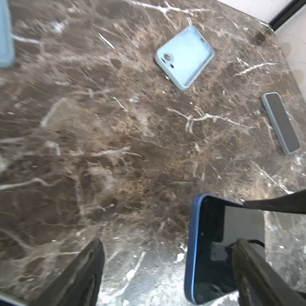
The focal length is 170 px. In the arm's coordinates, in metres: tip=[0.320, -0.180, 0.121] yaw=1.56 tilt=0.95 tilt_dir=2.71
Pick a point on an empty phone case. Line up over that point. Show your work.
Empty phone case: at (184, 56)
Spot straight below the gripper: (112, 238)
Gap right in the image ≈ 0.103 m
Gap up in the image ≈ 0.287 m
Image right, in the arm's axes = (cos(yaw), sin(yaw)) = (cos(1.56), sin(1.56)) = (0.011, 1.000)
Image up, in the arm's axes = (-sin(yaw), cos(yaw)) = (-1.000, 0.011)
Move = gap right × image right + gap up × image up = 0.103 × (0.011, 1.000) + 0.287 × (-1.000, 0.011) = (-0.286, 0.106) m
Goal = tip + move = (0.320, -0.180) + (-0.286, 0.106) = (0.034, -0.074) m
Length of the move = √((-0.286)² + 0.106²) = 0.305 m
Lined up to begin with (within 0.02 m)? 0.305 ≥ 0.02, so no
